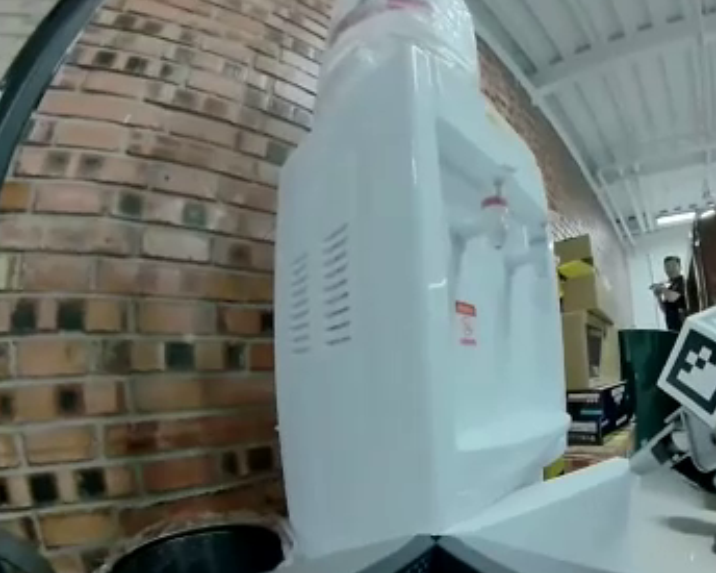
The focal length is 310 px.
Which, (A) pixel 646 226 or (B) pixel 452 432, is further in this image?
(A) pixel 646 226

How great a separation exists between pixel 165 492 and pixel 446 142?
58.9cm

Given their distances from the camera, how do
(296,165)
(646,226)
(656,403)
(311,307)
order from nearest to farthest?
(311,307) < (296,165) < (656,403) < (646,226)

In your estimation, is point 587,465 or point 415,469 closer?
point 415,469

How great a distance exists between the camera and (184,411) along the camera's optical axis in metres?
0.455

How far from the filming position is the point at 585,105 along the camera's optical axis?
2.621 m

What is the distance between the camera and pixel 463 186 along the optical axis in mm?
321

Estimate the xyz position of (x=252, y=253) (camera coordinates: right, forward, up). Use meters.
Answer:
(-0.192, 0.599, 0.064)

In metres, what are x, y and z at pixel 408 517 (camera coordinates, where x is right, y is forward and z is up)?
(0.031, 0.181, -0.163)

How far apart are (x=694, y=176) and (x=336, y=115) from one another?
198.71 inches

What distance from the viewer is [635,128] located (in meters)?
2.680

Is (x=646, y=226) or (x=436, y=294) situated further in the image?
(x=646, y=226)

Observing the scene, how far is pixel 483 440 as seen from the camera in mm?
222

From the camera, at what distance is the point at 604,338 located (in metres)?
0.848

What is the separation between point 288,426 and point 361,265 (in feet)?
0.737

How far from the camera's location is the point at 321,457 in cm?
29.5

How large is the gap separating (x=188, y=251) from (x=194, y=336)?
143 millimetres

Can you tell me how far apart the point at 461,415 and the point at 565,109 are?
12.099ft

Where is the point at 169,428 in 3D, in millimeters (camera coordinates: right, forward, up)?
(-302, 435, -197)

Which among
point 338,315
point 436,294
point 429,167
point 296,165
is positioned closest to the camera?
point 436,294

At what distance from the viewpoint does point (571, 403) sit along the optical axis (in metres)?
0.706

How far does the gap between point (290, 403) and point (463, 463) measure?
23.7 centimetres

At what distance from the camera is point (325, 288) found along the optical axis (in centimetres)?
32.6
